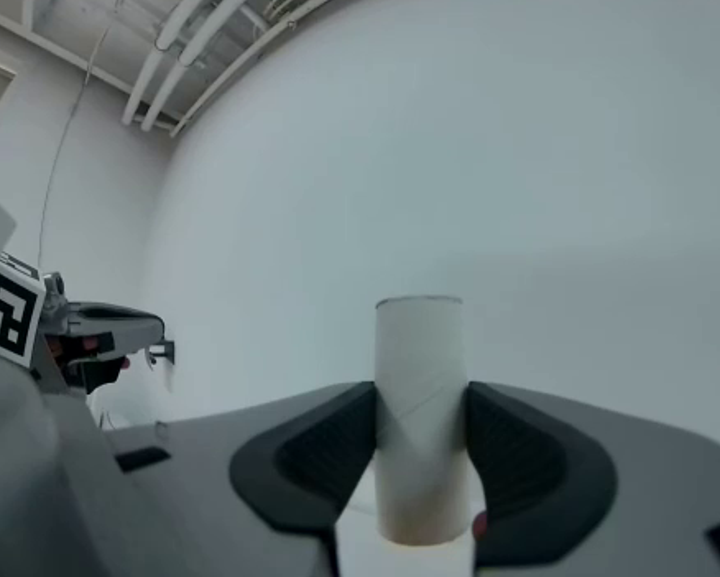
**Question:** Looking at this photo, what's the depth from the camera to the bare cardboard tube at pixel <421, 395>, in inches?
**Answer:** About 4 inches.

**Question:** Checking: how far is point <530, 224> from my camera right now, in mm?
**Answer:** 264 millimeters, roughly.

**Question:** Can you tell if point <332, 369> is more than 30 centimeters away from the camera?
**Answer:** Yes

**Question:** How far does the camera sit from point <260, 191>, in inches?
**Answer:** 26 inches.

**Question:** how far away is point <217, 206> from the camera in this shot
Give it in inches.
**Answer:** 32 inches, roughly.

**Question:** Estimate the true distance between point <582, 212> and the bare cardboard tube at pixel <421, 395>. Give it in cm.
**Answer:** It's about 31 centimeters.

